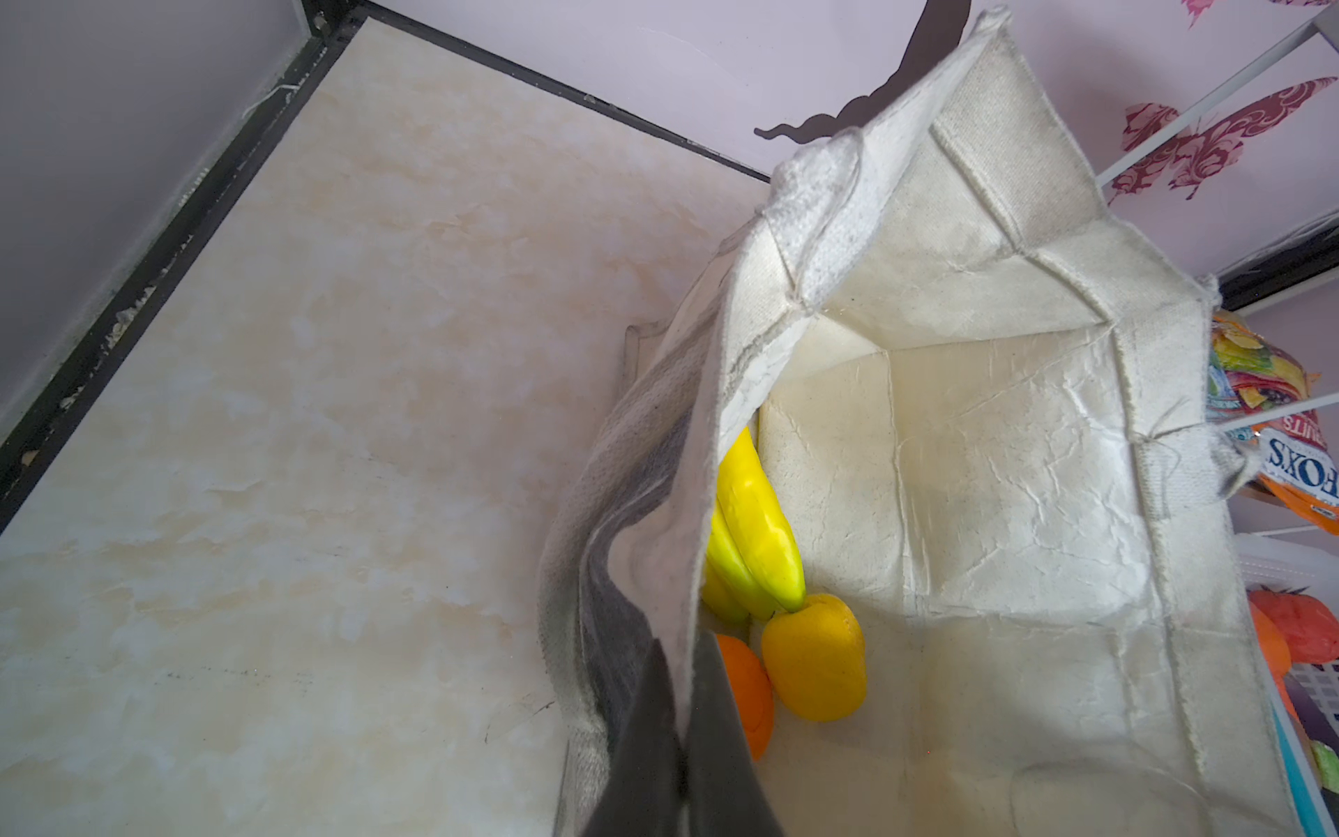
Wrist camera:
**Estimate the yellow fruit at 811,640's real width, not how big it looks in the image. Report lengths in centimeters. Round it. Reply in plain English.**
My estimate is 6cm.

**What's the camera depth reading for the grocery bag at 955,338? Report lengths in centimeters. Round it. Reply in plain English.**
The camera is 28cm from the grocery bag at 955,338.

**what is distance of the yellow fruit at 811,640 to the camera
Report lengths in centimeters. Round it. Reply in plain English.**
Roughly 27cm from the viewpoint.

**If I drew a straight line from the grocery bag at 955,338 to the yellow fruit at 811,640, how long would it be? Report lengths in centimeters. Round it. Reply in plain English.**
~19cm

